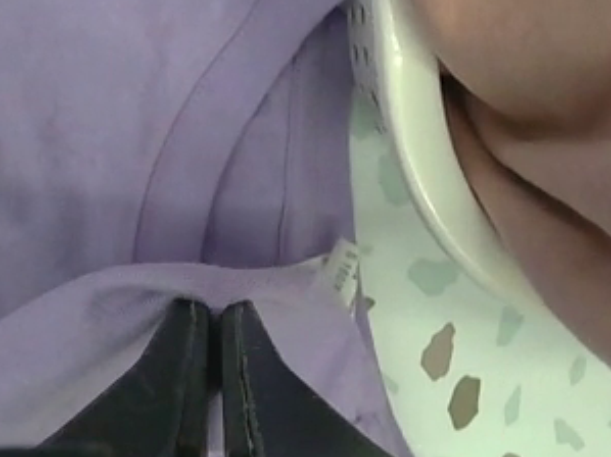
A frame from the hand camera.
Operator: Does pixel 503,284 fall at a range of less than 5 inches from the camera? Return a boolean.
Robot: False
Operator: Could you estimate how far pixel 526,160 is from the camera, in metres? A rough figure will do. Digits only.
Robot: 0.16
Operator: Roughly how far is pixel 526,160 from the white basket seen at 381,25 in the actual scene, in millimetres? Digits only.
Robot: 39
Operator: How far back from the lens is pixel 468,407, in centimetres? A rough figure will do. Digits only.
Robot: 30
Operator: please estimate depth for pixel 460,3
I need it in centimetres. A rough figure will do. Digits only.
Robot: 15
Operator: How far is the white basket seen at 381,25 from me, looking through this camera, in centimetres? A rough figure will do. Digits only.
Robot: 16
